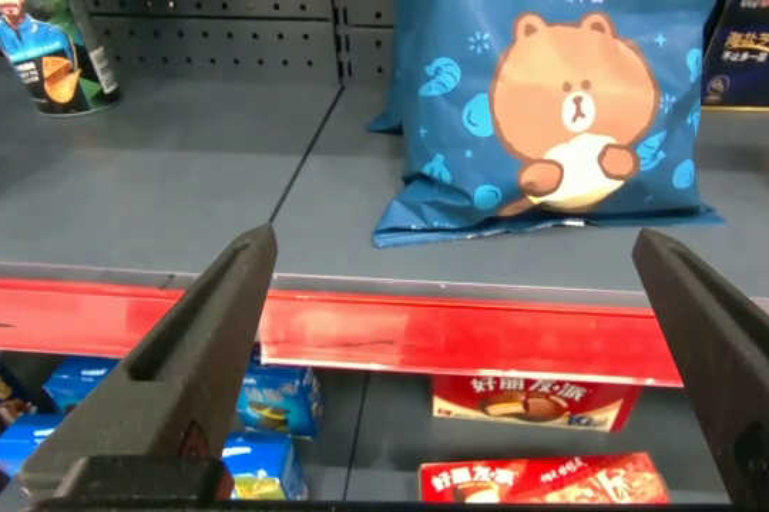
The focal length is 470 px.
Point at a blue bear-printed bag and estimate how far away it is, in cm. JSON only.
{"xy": [543, 108], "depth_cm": 20.9}
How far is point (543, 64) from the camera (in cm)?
20.6
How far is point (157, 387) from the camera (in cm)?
7.3
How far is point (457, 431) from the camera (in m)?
0.559
